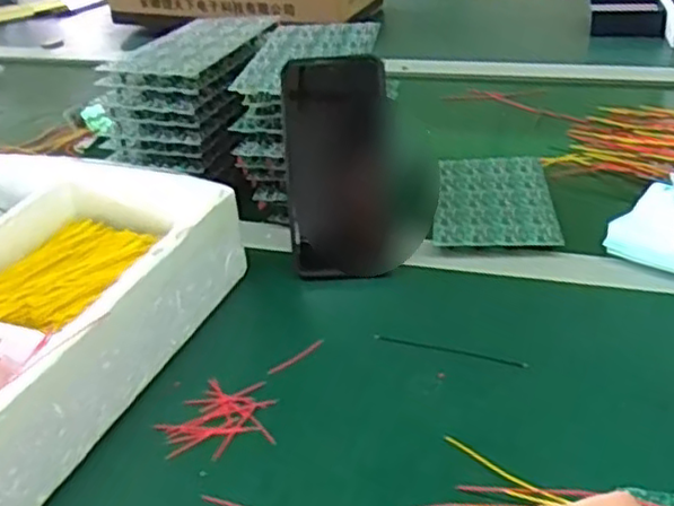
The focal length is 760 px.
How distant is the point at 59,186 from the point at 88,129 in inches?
11.20

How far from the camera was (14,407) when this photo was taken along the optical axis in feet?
1.334

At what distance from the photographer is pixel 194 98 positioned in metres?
0.663

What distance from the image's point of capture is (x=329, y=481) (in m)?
0.434

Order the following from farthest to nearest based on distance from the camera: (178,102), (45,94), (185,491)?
1. (45,94)
2. (178,102)
3. (185,491)

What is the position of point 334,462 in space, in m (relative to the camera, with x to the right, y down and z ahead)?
(-0.001, 0.123, 0.444)

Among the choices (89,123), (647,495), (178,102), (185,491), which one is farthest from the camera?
(89,123)

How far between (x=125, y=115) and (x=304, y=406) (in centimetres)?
34.6

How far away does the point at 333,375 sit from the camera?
0.505 metres

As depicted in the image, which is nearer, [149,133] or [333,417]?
[333,417]

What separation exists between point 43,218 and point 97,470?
0.232m

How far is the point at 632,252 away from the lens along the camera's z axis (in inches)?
22.27

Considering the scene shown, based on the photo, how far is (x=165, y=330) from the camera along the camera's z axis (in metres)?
0.523

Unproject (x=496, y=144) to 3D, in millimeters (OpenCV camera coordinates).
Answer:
(166, -113, 781)

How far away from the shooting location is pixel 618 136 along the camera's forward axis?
0.761 metres

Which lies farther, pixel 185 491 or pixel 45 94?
pixel 45 94

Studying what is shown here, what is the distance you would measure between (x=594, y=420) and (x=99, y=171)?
43.6 cm

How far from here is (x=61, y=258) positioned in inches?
22.70

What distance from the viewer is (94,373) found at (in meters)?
0.461

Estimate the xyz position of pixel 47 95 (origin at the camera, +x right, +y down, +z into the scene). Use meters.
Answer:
(-0.664, -0.362, 1.765)

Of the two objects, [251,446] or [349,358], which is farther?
[349,358]

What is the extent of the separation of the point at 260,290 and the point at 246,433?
0.158 m

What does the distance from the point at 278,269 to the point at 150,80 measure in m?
0.209
